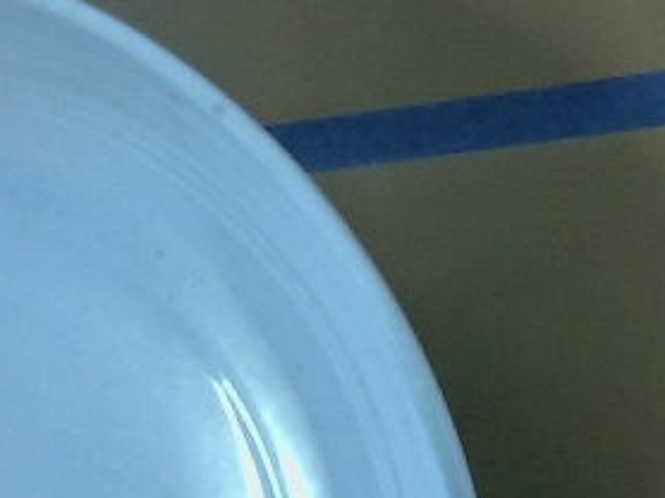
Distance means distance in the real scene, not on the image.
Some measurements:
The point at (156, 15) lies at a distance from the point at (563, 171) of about 8.0 cm.
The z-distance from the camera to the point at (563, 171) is 20.0 cm.
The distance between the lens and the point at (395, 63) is 20.3 cm.
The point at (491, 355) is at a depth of 20.5 cm.
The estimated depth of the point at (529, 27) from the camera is 19.9 cm.
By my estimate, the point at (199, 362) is 18.4 cm from the camera.
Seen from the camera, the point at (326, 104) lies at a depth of 20.5 cm.
